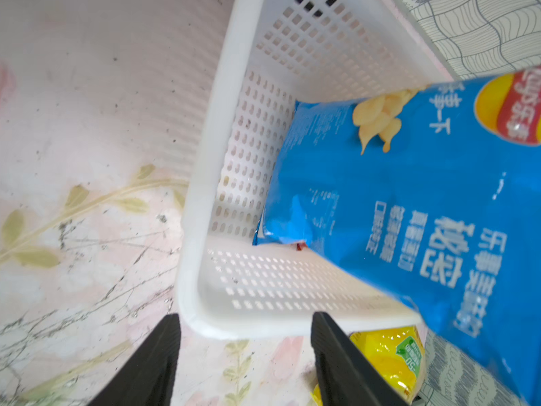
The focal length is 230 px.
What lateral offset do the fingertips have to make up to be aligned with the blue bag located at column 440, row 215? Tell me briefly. 10.8 centimeters right, approximately.
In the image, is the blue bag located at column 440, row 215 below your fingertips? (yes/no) No.
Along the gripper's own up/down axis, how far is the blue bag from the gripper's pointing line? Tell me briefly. Approximately 2.3 centimeters up.
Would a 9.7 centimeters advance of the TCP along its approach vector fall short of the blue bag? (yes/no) No.
